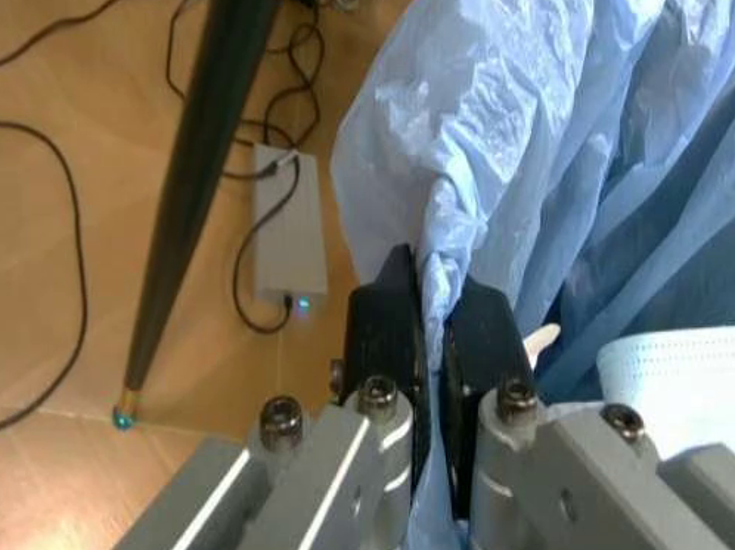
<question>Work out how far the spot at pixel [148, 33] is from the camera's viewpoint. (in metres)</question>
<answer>From where the picture was taken, the spot at pixel [148, 33] is about 1.019 metres away.</answer>
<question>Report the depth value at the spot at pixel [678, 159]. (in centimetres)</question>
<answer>The spot at pixel [678, 159] appears at a camera distance of 16.2 centimetres.</answer>
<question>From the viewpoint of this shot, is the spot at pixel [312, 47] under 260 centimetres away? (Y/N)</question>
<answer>Y</answer>
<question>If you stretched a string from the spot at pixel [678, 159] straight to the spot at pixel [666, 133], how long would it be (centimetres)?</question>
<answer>The spot at pixel [678, 159] and the spot at pixel [666, 133] are 1.6 centimetres apart.</answer>
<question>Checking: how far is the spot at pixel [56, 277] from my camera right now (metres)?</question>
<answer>From where the picture was taken, the spot at pixel [56, 277] is about 0.772 metres away.</answer>
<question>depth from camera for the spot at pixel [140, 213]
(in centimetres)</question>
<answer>The distance from the camera to the spot at pixel [140, 213] is 87.0 centimetres.</answer>
